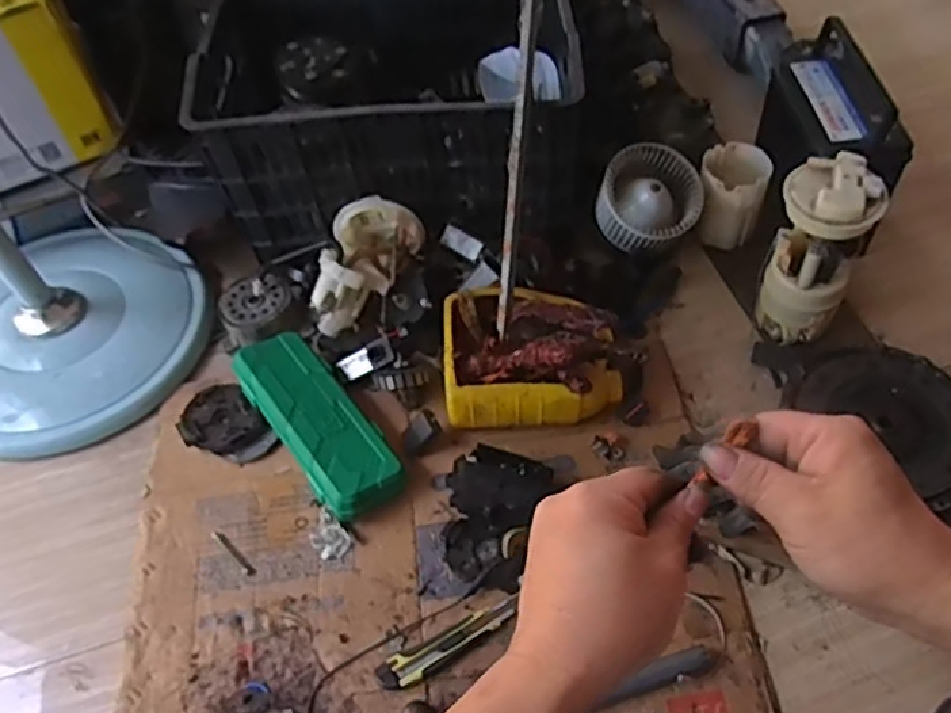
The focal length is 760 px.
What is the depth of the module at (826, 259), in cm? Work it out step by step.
Endpoints: (856, 153), (765, 336)
Actual span ≈ 26.6 cm
Span in pixels = sqrt((856 - 765)^2 + (336 - 153)^2) = 204 px
Depth = focal length * actual span / span in pixels = 760 * 26.6 / 204 = 99.1 cm
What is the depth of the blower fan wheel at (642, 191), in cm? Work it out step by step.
Endpoints: (648, 143), (648, 253)
Actual span ≈ 15.8 cm
Span in pixels = 253 - 143 = 110 px
Depth = focal length * actual span / span in pixels = 760 * 15.8 / 110 = 109.2 cm
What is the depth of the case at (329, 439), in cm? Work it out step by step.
Endpoints: (263, 341), (378, 508)
Actual span ≈ 25.7 cm
Span in pixels = sqrt((378 - 263)^2 + (508 - 341)^2) = 203 px
Depth = focal length * actual span / span in pixels = 760 * 25.7 / 203 = 96.2 cm
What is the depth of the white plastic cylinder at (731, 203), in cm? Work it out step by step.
Endpoints: (744, 142), (717, 249)
Actual span ≈ 16.5 cm
Span in pixels = sqrt((744 - 717)^2 + (249 - 142)^2) = 110 px
Depth = focal length * actual span / span in pixels = 760 * 16.5 / 110 = 114.0 cm
